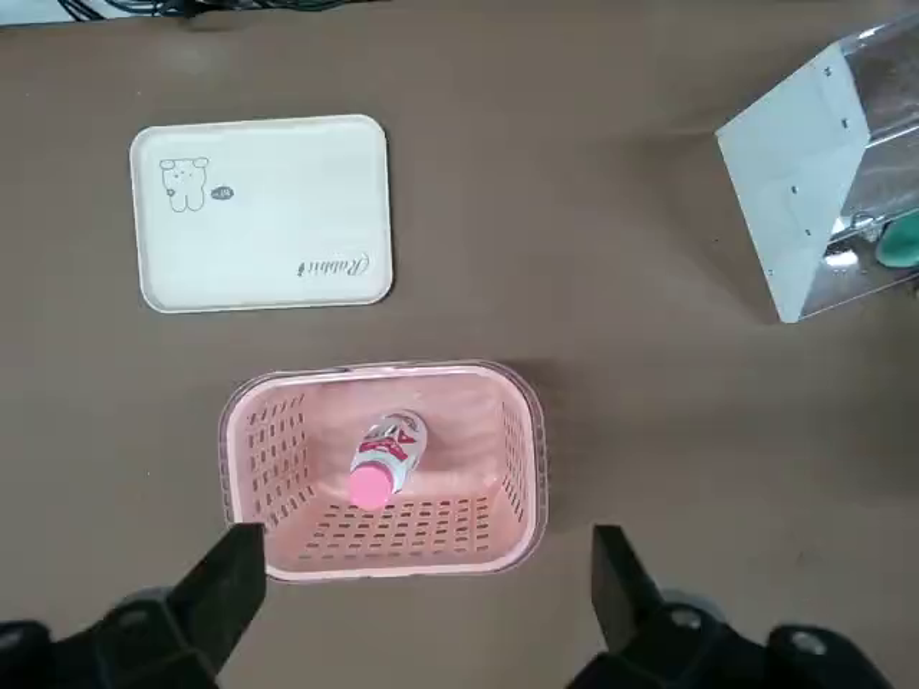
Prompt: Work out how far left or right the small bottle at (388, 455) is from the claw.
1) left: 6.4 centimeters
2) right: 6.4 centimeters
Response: 1)

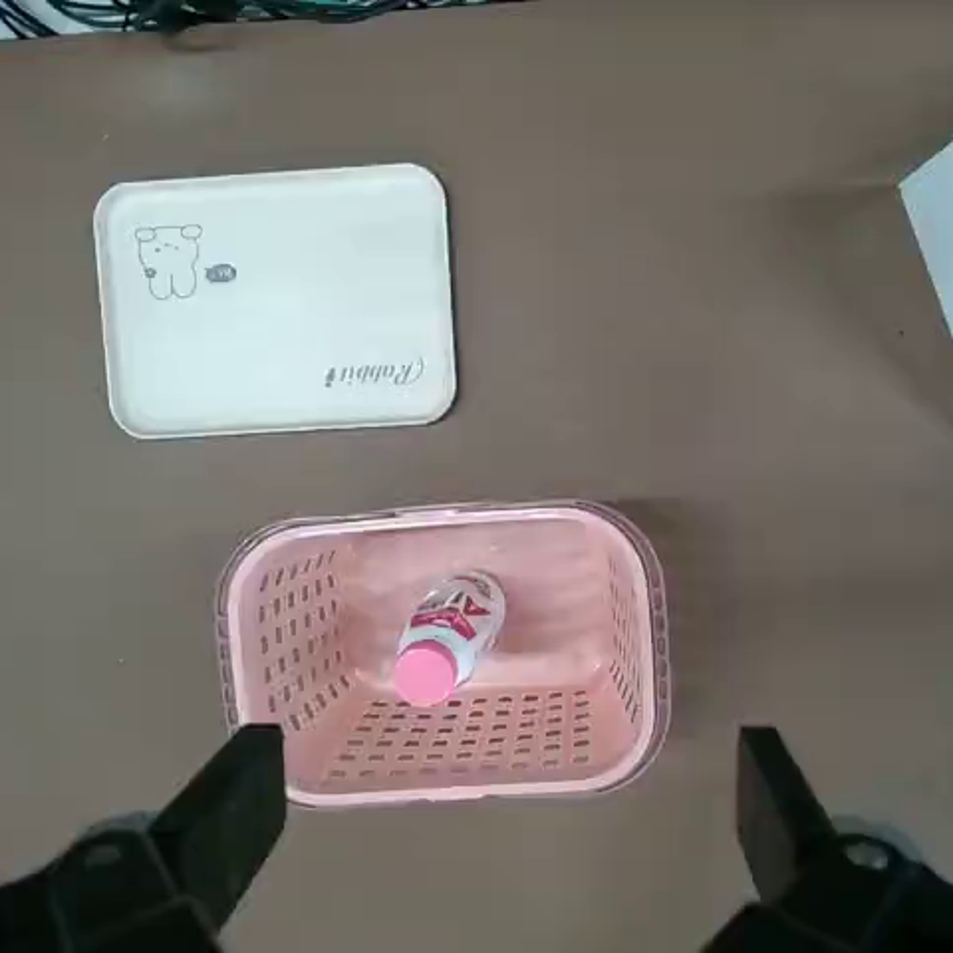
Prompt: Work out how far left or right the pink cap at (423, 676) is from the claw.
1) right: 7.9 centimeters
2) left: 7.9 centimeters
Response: 2)

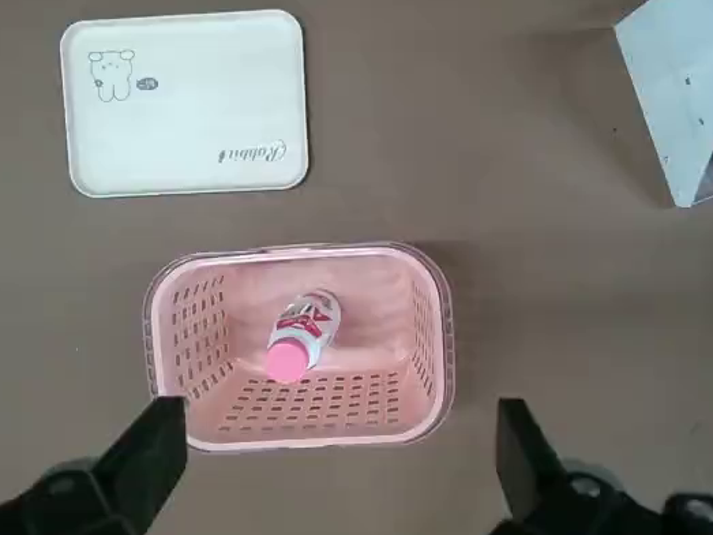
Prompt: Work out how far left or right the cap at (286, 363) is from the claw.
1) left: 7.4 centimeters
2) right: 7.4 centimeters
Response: 1)

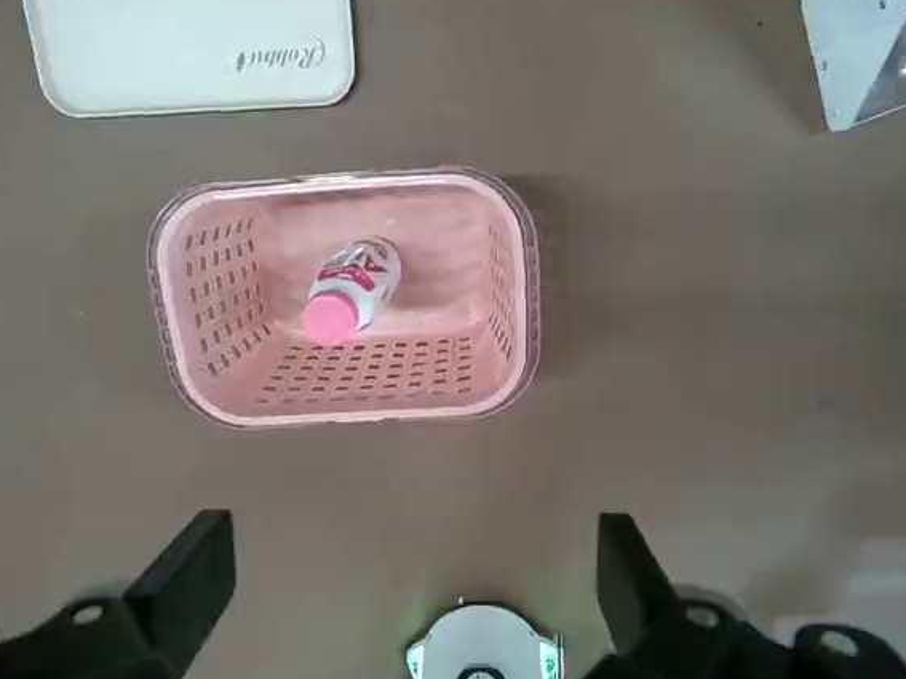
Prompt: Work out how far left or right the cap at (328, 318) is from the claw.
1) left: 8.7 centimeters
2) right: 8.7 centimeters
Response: 1)

